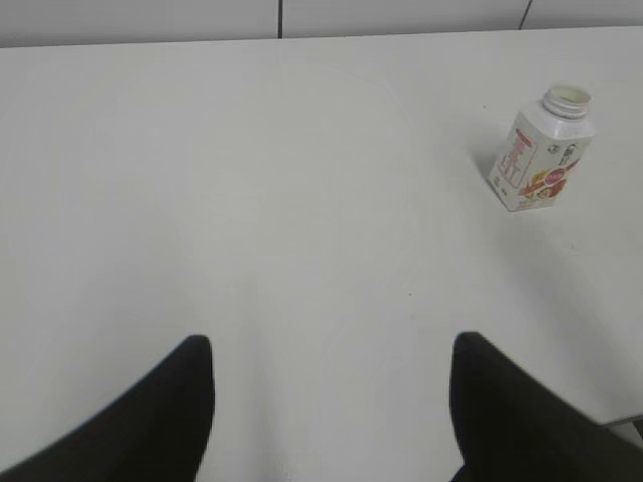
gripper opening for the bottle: 6.2 cm
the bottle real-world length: 11.7 cm
